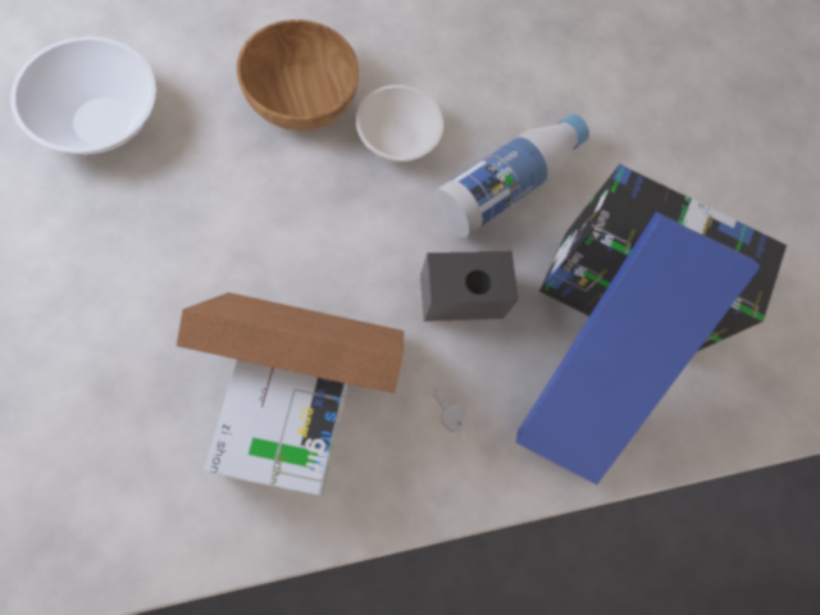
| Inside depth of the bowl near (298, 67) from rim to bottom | 3.8 cm |
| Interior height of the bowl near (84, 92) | 4.0 cm |
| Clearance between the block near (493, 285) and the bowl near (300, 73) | 15.8 cm |
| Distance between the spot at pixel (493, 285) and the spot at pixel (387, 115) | 21.1 cm |
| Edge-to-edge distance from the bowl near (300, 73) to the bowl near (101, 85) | 7.0 cm |
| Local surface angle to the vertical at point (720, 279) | 46 deg |
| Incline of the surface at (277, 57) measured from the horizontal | 52 deg |
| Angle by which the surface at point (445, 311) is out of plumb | 0 deg |
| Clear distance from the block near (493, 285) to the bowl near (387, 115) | 10.1 cm |
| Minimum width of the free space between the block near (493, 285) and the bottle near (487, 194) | 2.8 cm |
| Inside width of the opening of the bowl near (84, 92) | 11.0 cm |
